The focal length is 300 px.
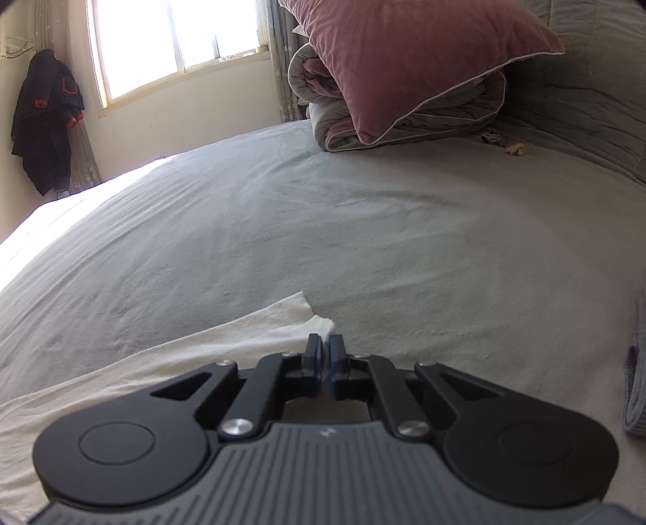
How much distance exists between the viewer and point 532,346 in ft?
0.499

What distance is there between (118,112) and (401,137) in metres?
2.267

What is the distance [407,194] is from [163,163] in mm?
981

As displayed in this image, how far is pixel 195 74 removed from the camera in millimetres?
1686

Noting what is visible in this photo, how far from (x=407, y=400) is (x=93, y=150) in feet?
8.909

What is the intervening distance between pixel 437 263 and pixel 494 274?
48 mm

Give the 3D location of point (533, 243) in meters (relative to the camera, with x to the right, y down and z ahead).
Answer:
(0.192, -0.023, 0.229)

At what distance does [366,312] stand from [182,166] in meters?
0.802

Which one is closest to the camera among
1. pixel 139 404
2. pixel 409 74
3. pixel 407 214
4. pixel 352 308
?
pixel 139 404

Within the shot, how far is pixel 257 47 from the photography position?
5.624ft

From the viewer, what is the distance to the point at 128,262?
1.101 ft

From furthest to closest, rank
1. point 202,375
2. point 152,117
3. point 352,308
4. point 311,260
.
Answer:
point 152,117 → point 311,260 → point 352,308 → point 202,375

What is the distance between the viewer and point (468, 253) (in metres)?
0.235

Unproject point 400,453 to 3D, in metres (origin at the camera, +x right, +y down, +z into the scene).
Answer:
(0.015, 0.036, 0.050)

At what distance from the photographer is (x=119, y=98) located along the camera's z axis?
163.9 centimetres

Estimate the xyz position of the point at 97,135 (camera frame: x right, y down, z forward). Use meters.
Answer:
(-1.812, -1.062, 1.697)

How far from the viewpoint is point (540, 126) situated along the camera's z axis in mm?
481

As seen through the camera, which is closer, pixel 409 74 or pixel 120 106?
pixel 409 74

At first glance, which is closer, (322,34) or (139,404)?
(139,404)

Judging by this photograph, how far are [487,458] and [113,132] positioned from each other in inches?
103.29

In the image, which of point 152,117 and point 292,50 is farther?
point 152,117

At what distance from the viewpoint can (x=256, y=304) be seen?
23.0cm

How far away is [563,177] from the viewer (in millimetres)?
329
